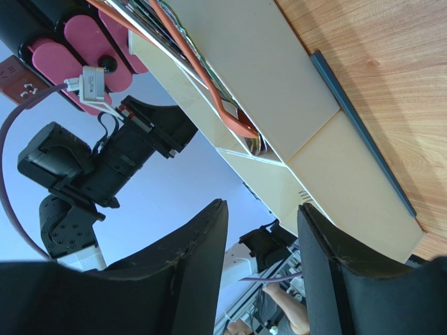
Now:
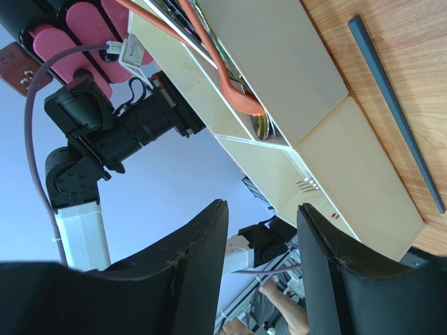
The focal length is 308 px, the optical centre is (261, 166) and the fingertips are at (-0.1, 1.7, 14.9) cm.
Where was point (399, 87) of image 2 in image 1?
[395, 108]
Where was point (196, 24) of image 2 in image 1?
[187, 52]
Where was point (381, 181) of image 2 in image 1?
[378, 194]
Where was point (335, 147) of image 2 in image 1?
[329, 163]
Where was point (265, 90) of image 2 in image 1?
[256, 111]
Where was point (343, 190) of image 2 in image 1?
[339, 204]
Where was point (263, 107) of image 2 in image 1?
[254, 125]
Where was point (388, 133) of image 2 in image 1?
[383, 149]
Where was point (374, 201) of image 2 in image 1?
[371, 214]
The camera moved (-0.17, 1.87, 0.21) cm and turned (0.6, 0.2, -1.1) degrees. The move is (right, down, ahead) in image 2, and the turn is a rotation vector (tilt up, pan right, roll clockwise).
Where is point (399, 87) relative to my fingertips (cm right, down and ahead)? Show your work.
Same point in image 1: (395, 108)
Lens distortion: small
With the camera's turn undone = (395, 108) rotated by (-0.6, -0.2, 1.1) degrees = (395, 114)
Shift in y = 114 - 87 = 27 px
Pixels from centre = 114 - 166 = -52 px
Depth = (focal length × move down - pixels from centre × move ahead) / shift = (308 × 1.87 - (-52) × 0.21) / 27 = (575.96 - (-10.92)) / 27 = 586.88 / 27 = 21.7 cm
Right of the camera ≈ 9.8 cm
Down from the camera ≈ -5.7 cm
Offset = (right, down, depth) - fingertips = (9.8, -5.7, 21.7) - (-0.1, 1.7, 14.9) = (9.9, -7.4, 6.8) cm
Would closing now pinch that exact spot? no
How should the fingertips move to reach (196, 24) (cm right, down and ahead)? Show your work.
Same point in image 1: (187, 52)
Lens distortion: small
With the camera's turn undone = (187, 52) rotated by (-0.6, -0.2, 1.1) degrees = (188, 54)
Shift in y = 54 - 24 = 30 px
Pixels from centre = 54 - 166 = -112 px
Depth = (focal length × move down - pixels from centre × move ahead) / shift = (308 × 1.87 - (-112) × 0.21) / 30 = (575.96 - (-23.52)) / 30 = 599.48 / 30 = 20.0 cm
Right of the camera = (x - centre x) × depth / focal length = (196 - 261) × 20.0 / 308 = -4.2 cm
Down from the camera = (y - centre y) × depth / focal length = (24 - 166) × 20.0 / 308 = -9.2 cm
Offset = (right, down, depth) - fingertips = (-4.2, -9.2, 20.0) - (-0.1, 1.7, 14.9) = (-4.1, -10.9, 5.1) cm
Would closing now pinch that exact spot? no
